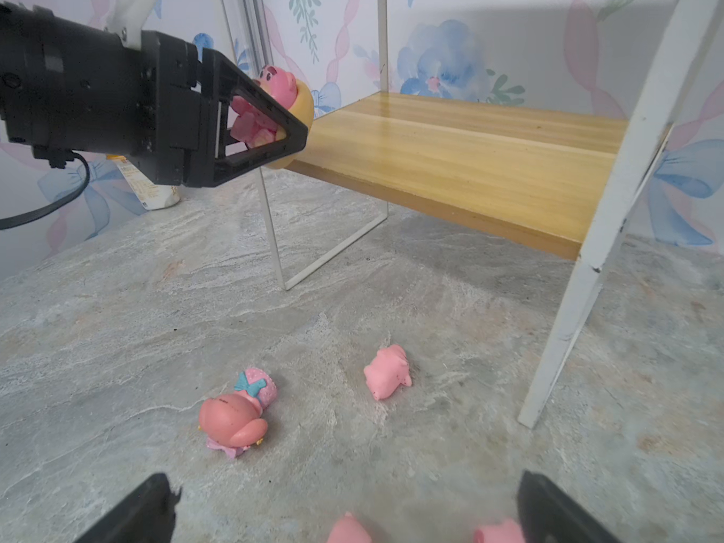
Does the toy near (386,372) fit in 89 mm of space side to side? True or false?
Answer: True
